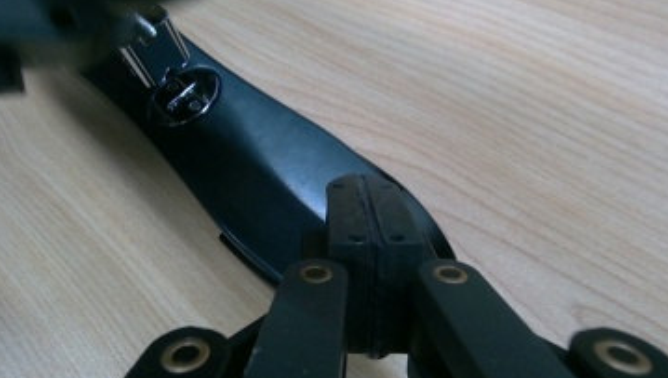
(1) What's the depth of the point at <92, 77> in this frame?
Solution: 6.7 inches
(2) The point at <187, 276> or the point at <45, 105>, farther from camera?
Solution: The point at <45, 105>
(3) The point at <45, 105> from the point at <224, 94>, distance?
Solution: 3.5 inches
